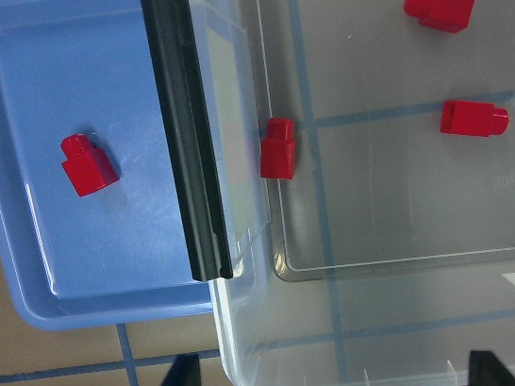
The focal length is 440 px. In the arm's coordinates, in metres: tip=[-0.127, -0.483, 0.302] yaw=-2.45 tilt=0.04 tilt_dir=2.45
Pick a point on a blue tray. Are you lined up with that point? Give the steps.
Blue tray: at (97, 259)
Spot straight below the gripper: (309, 215)
Offset right in the picture ≈ -0.225 m
Offset up in the picture ≈ -0.043 m
Picture right, in the arm's axes = (cos(yaw), sin(yaw)) = (cos(-2.45), sin(-2.45)) = (-0.770, -0.638)
Picture up, in the arm's axes = (-sin(yaw), cos(yaw)) = (0.638, -0.770)
Move = offset right × picture right + offset up × picture up = -0.225 × (-0.770, -0.638) + (-0.043) × (0.638, -0.770) = (0.146, 0.177) m
Goal = tip + move = (-0.127, -0.483) + (0.146, 0.177) = (0.019, -0.306) m
Distance to move = √(0.146² + 0.177²) = 0.229 m
Lined up (within 0.02 m)? 0.229 ≥ 0.02, so no
